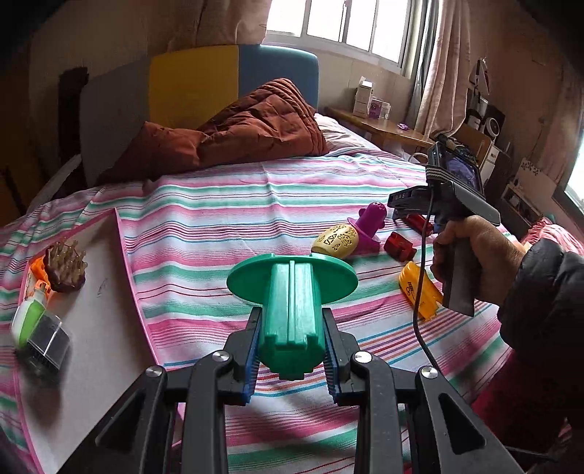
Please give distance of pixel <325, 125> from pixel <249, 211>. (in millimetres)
Pixel <325, 125> and pixel <249, 211> sit about 507mm from each other.
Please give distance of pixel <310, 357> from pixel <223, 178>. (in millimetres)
Pixel <310, 357> and pixel <223, 178> sit about 366mm from each other.
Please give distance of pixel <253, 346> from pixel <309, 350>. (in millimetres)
Pixel <253, 346> and pixel <309, 350> sit about 23mm from each other.
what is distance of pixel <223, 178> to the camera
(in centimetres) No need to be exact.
Measured from the camera, pixel <223, 178> is 38cm away.
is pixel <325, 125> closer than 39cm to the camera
No.
